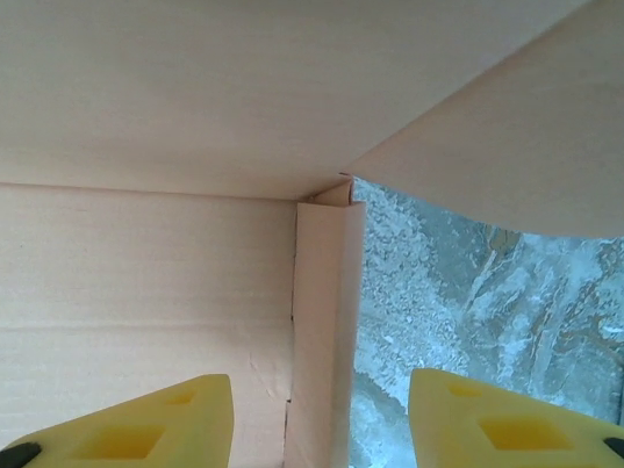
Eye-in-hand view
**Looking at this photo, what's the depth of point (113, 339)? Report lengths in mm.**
128

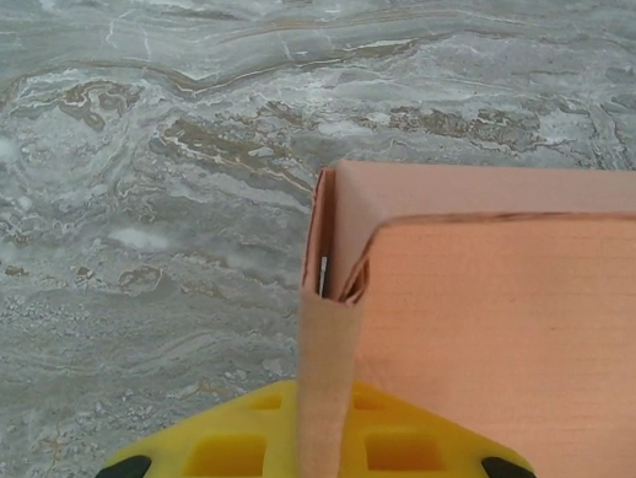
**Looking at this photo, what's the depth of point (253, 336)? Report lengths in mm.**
246

